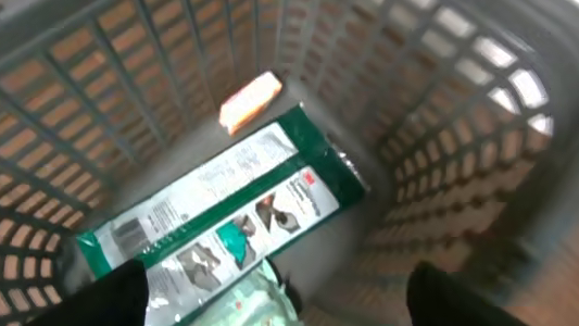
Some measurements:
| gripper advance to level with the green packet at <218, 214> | 24.9 centimeters |
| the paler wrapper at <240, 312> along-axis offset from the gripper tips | 17.4 centimeters |
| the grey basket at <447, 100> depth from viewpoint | 30.1 centimeters |
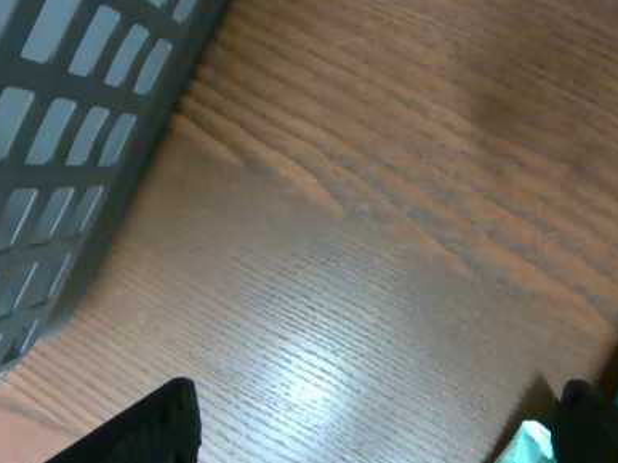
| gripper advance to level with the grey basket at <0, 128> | 8.8 centimeters |
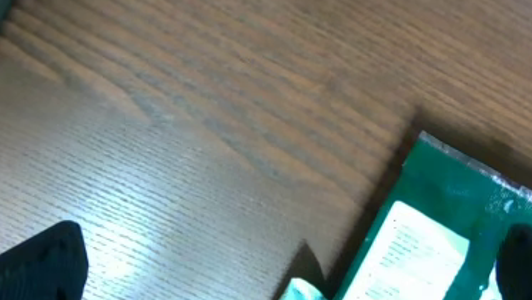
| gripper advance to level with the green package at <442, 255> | 13.4 centimeters |
